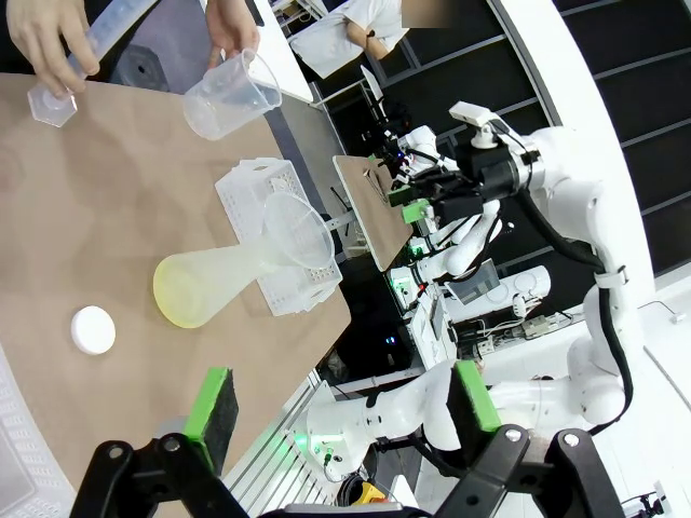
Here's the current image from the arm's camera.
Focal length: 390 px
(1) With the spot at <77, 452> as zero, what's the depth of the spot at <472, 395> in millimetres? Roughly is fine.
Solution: -168 mm
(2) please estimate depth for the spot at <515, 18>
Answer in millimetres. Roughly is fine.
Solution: 3430 mm
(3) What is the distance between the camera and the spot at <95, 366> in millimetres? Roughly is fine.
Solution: 353 mm
